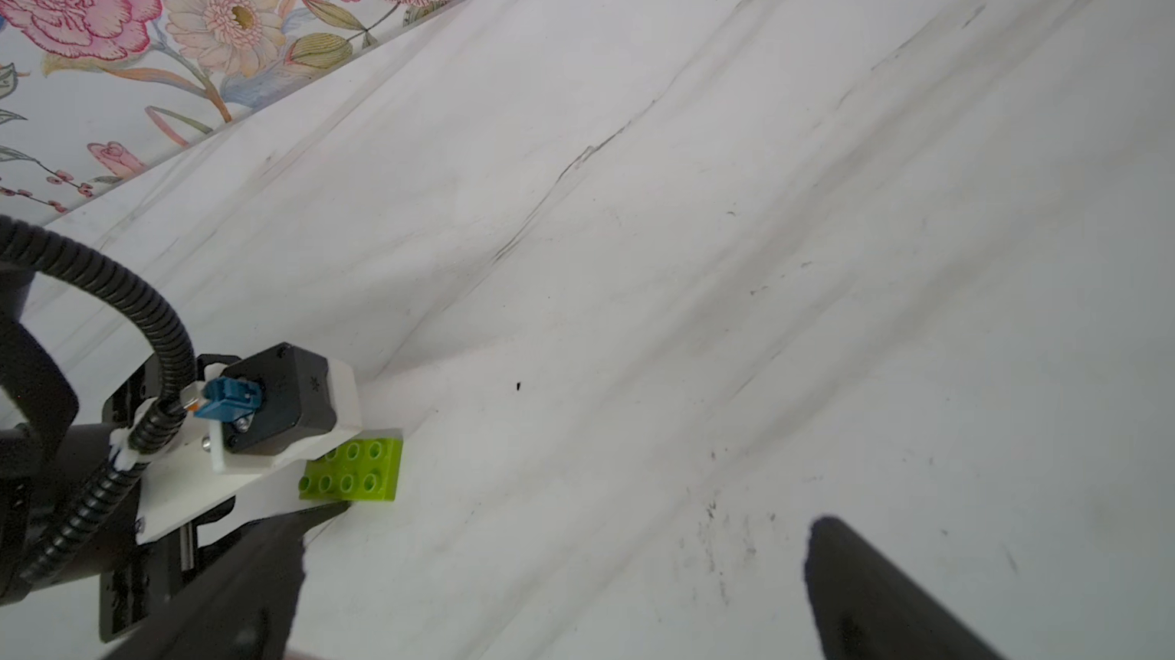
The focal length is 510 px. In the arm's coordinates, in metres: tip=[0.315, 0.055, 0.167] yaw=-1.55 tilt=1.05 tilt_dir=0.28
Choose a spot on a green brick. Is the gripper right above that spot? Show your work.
Green brick: pixel (357, 471)
Where the gripper would land: (701, 574)
Offset right in the image ≈ -0.184 m
Offset up in the image ≈ 0.047 m
Image right, in the arm's axes = (cos(yaw), sin(yaw)) = (cos(-1.55), sin(-1.55)) = (0.021, -1.000)
Image up, in the arm's axes = (-sin(yaw), cos(yaw)) = (1.000, 0.021)
Move = offset right · image right + offset up · image up = -0.184 · (0.021, -1.000) + 0.047 · (1.000, 0.021) = (0.043, 0.185) m
Goal = tip + move = (0.315, 0.055) + (0.043, 0.185) = (0.358, 0.240) m
Length of the move = √(0.043² + 0.185²) = 0.190 m
Lined up (within 0.02 m)? 0.190 ≥ 0.02, so no
